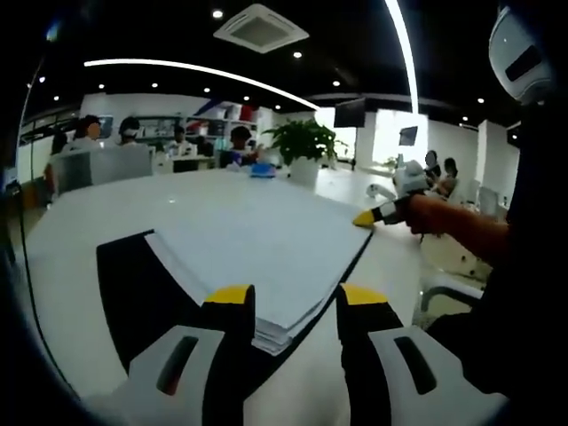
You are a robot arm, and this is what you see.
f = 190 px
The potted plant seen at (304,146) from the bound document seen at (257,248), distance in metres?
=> 0.64 m
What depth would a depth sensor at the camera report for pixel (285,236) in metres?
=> 0.32 m
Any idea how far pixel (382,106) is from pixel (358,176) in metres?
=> 4.43 m
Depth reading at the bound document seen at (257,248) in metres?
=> 0.27 m
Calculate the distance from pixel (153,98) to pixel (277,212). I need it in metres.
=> 5.27 m
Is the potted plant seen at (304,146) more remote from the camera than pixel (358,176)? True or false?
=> false
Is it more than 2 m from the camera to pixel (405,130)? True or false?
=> true
